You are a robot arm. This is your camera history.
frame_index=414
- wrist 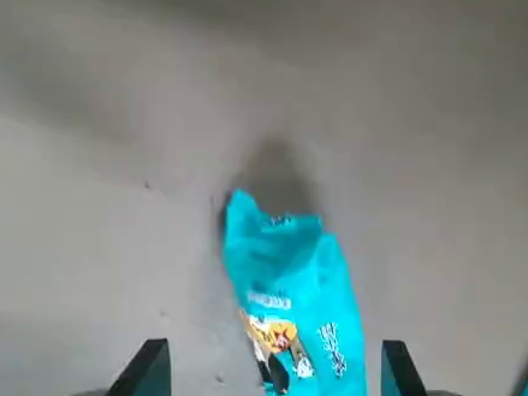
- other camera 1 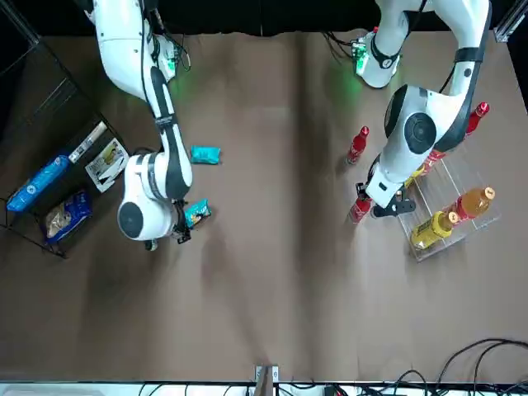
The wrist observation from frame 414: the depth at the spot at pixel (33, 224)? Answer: The camera's distance to the spot at pixel (33, 224) comes out to 20.1 centimetres.
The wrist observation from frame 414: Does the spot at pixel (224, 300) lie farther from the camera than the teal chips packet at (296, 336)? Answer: Yes
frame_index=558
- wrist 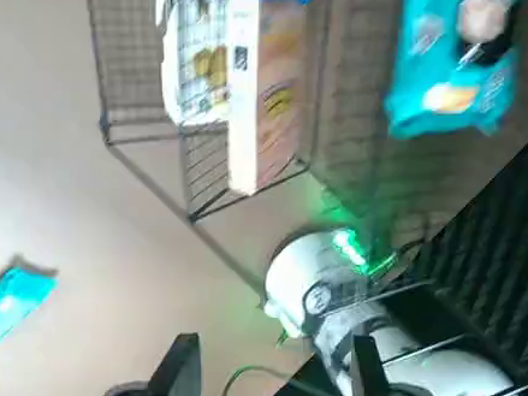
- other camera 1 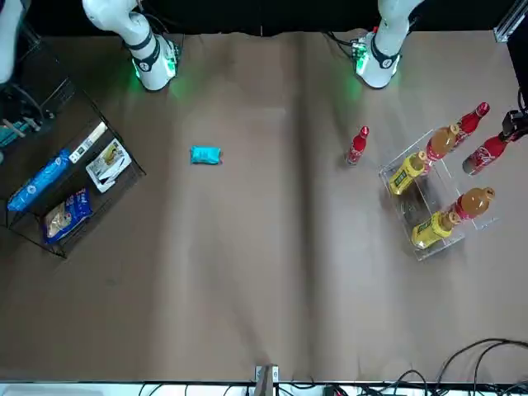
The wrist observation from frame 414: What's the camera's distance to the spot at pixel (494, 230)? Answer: Along the camera's viewing axis, the spot at pixel (494, 230) is 24.7 centimetres out.
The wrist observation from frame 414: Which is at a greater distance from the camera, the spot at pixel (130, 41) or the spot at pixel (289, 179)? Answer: Of the pair the spot at pixel (130, 41) and the spot at pixel (289, 179), the one farther out is the spot at pixel (289, 179).
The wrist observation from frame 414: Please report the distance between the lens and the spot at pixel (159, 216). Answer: The picture puts the spot at pixel (159, 216) at a depth of 21.0 centimetres.
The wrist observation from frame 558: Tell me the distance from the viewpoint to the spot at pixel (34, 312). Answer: Looking through the camera, the spot at pixel (34, 312) is about 61.7 centimetres away.
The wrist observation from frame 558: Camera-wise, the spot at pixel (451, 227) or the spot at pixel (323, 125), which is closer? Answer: Measured from the camera, the closer of the spot at pixel (451, 227) and the spot at pixel (323, 125) is the spot at pixel (323, 125).
